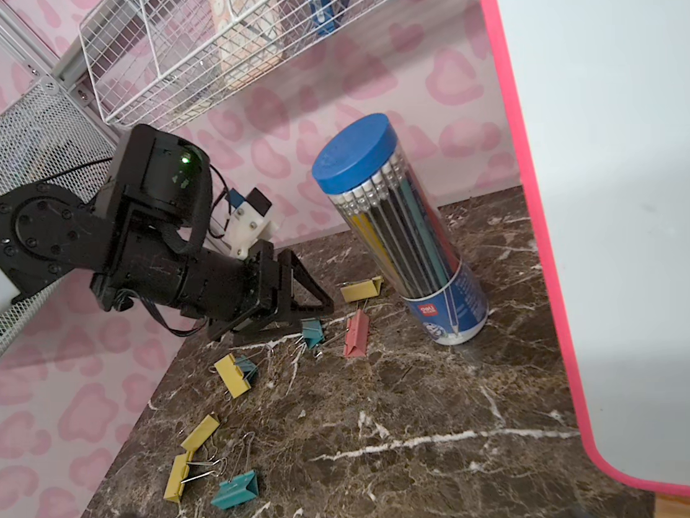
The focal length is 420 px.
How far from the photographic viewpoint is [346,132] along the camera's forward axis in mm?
335

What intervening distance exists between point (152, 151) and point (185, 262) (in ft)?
0.277

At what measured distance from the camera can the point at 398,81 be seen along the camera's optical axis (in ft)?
1.677

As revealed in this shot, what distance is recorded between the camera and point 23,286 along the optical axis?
269mm

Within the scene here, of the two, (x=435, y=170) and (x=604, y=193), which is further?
(x=435, y=170)

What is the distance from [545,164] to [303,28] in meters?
0.251

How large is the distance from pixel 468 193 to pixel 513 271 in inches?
6.98

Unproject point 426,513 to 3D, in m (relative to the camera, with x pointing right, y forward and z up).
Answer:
(0.064, 0.311, -0.187)

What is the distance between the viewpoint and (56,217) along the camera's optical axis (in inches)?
10.99

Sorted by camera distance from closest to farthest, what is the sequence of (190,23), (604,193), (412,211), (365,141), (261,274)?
(604,193) → (365,141) → (412,211) → (261,274) → (190,23)

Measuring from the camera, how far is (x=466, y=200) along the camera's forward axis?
0.536 m

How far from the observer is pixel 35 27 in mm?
649

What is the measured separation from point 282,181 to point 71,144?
302 mm

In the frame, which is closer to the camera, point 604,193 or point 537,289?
point 604,193

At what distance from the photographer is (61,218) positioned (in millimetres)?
280

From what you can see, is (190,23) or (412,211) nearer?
(412,211)

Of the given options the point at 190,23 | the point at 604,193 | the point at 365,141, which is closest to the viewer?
the point at 604,193

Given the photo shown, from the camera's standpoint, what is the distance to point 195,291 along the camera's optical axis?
14.10 inches

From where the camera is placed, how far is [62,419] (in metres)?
0.634

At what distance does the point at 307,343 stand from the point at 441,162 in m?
0.282

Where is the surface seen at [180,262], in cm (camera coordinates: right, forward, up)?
(-13.7, 34.7, -0.4)

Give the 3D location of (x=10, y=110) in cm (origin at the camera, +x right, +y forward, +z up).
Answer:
(-43.0, 55.0, 17.5)

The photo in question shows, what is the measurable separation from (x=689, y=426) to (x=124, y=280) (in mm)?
360
